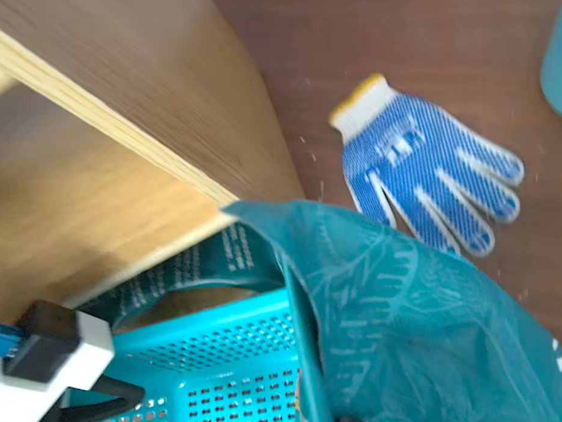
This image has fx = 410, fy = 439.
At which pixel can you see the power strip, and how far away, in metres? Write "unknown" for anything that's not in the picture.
unknown
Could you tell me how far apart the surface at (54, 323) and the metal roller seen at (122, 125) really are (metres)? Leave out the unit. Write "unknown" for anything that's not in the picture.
unknown
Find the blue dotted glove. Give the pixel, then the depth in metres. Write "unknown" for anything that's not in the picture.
(429, 172), 0.391 metres
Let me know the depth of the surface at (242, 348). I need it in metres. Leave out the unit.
0.377
